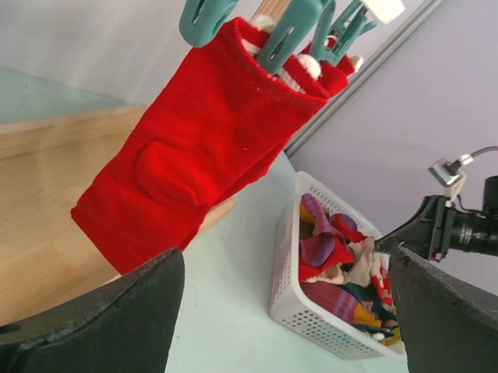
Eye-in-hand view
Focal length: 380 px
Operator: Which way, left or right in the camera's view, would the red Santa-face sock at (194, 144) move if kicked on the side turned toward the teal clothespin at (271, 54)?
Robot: Left
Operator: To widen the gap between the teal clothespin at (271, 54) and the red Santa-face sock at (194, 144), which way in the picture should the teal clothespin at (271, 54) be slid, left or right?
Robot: Right
